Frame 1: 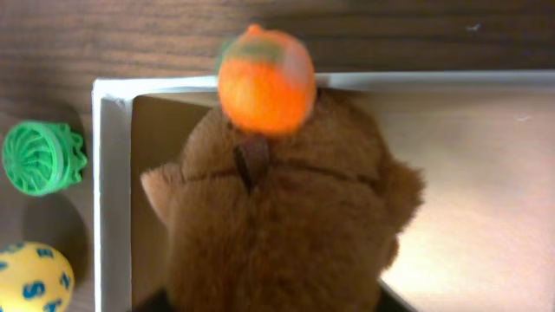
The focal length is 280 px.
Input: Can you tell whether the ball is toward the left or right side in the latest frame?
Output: left
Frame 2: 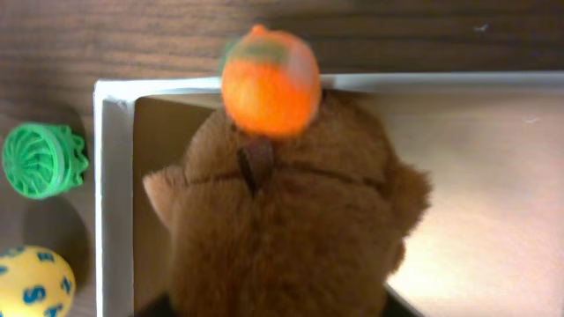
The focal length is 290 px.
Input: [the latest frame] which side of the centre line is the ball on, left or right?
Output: left
